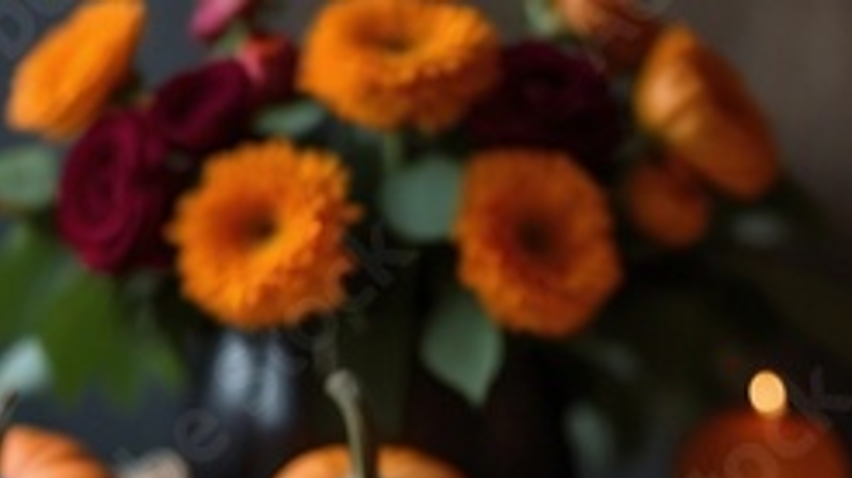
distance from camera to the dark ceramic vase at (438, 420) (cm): 137.7
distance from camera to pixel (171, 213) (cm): 134.9
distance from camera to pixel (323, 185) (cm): 131.2
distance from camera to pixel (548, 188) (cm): 133.6
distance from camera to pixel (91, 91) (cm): 137.0
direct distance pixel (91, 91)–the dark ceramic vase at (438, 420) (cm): 17.5
